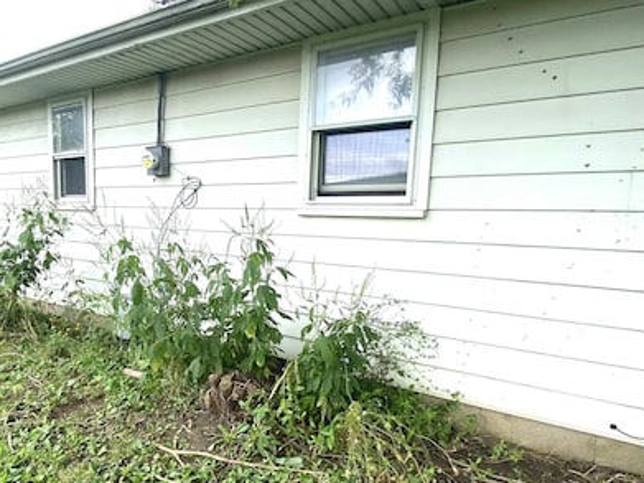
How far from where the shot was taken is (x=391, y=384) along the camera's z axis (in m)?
2.97

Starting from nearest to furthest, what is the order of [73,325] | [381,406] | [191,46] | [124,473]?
[124,473] < [381,406] < [191,46] < [73,325]

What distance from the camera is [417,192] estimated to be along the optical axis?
287 centimetres

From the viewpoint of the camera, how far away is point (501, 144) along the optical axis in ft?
8.85

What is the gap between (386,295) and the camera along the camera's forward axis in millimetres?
3013

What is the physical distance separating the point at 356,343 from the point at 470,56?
1786mm

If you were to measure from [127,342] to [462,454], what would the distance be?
2.93 meters

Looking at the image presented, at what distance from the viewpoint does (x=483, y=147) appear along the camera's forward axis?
8.98 ft

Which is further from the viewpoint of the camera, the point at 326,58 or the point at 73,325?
the point at 73,325

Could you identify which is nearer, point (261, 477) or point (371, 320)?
point (261, 477)

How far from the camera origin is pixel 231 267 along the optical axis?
11.5ft

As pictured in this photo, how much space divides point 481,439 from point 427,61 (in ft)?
7.47

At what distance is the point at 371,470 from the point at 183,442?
3.55 feet

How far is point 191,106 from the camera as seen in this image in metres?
3.68

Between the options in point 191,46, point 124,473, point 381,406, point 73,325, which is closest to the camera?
point 124,473

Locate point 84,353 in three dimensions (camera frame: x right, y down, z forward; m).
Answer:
(-2.13, 1.01, 3.53)

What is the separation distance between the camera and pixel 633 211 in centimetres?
246

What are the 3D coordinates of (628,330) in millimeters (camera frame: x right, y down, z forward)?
(1506, 463, 2500)

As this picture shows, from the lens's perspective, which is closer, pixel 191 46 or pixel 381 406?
pixel 381 406

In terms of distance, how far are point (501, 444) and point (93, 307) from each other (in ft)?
11.5

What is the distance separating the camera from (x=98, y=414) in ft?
8.66

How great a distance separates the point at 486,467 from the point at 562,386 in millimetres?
612

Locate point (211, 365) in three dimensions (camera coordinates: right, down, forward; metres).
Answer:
(-0.72, 0.79, 2.65)
